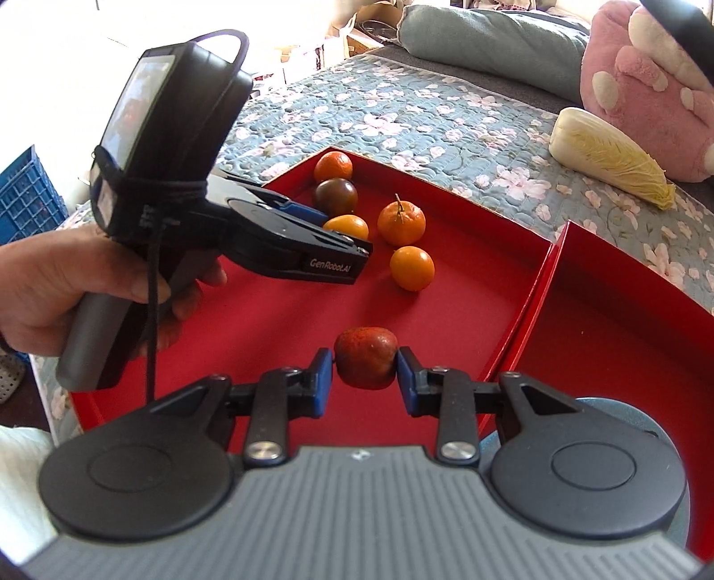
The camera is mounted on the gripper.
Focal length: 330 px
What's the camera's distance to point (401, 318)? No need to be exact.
The depth is 23 cm.
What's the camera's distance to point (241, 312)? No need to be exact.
The depth is 24 cm.
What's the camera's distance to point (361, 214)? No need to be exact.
The depth is 30 cm.
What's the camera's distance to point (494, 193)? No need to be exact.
The depth is 33 cm.
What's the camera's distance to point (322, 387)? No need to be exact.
The depth is 10 cm.
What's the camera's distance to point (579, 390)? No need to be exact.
The depth is 19 cm.
